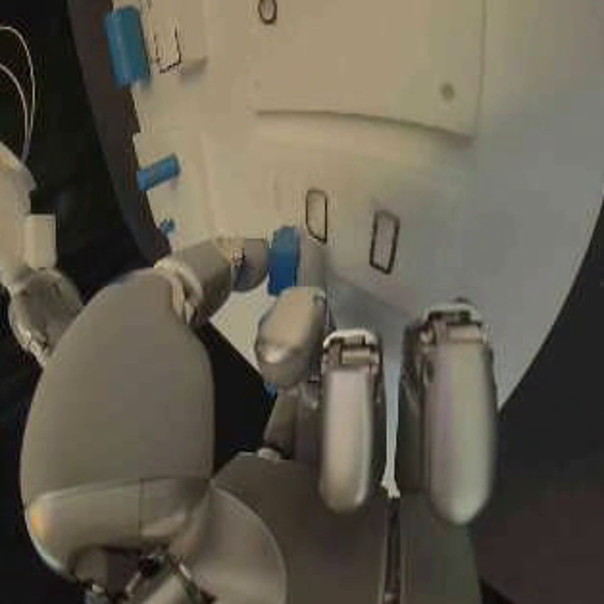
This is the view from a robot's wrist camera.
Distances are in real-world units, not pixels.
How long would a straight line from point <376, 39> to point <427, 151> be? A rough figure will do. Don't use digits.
four centimetres
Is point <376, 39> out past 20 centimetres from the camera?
no
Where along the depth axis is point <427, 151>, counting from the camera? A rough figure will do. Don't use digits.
nine centimetres
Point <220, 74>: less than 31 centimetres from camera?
yes
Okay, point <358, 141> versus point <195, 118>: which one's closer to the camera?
point <358, 141>
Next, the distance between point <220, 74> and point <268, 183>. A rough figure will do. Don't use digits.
seven centimetres
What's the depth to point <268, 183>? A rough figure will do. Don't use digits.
fifteen centimetres
